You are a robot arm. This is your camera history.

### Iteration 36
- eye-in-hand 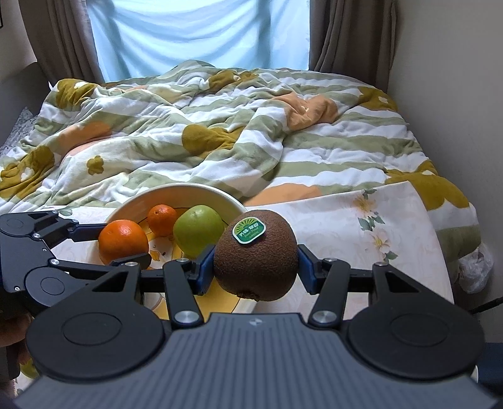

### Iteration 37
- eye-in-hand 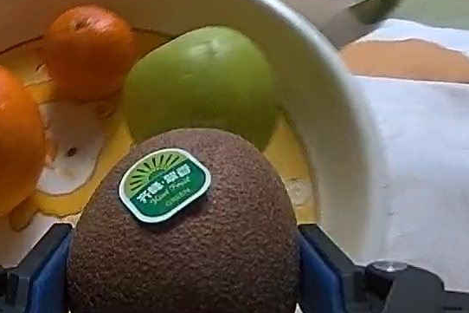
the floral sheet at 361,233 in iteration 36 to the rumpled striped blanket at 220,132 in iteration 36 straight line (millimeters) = 510
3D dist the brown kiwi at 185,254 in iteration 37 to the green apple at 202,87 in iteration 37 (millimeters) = 93
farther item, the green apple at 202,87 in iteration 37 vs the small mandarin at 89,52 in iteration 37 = small mandarin
